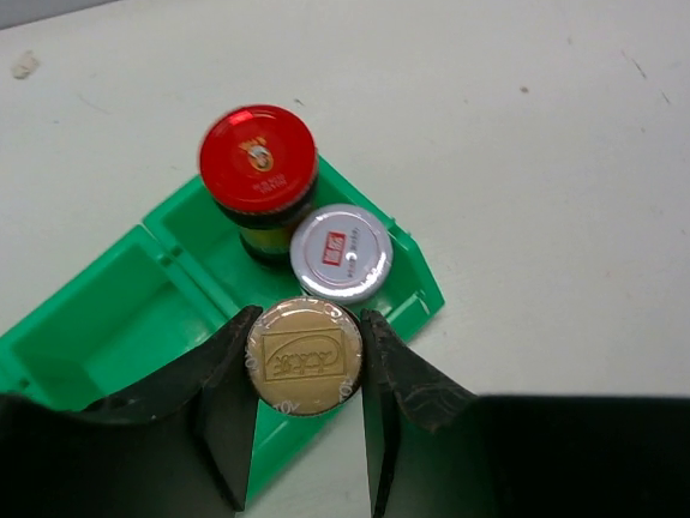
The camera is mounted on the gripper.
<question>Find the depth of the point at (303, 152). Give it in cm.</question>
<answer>Approximately 25.9 cm</answer>
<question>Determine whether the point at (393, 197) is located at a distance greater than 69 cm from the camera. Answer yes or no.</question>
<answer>No</answer>
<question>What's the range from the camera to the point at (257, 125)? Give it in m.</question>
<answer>Approximately 0.264 m</answer>
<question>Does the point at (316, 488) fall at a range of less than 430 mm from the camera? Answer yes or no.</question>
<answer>Yes</answer>
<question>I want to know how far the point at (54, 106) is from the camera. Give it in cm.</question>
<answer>Approximately 42.5 cm</answer>
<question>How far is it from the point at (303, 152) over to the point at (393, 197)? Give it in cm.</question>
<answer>Approximately 15.6 cm</answer>
